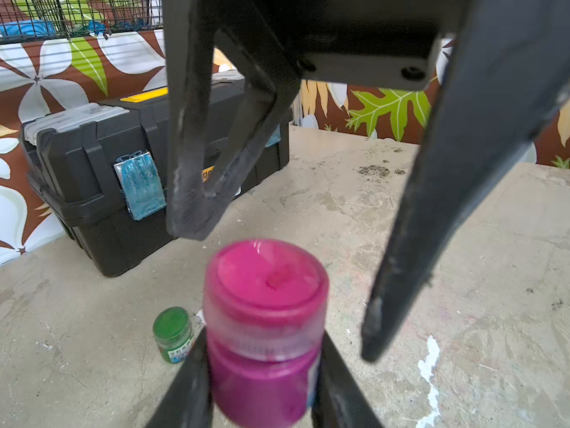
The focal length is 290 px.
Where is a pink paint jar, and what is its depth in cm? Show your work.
Position in the image: (267, 280)
Edge pixels: (207, 330), (321, 341)
Span in the image = sqrt((321 - 207)^2 + (341 - 330)^2) = 115 px
Actual span: about 2.8 cm
Depth = focal length * actual span / span in the image = 290 * 2.8 / 115 = 7.1 cm
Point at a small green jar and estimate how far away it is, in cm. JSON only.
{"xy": [171, 326], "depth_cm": 26.3}
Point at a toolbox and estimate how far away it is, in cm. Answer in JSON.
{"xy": [74, 144], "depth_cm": 31.1}
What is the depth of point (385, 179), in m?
0.52
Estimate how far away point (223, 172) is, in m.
0.10
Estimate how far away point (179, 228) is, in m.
0.09
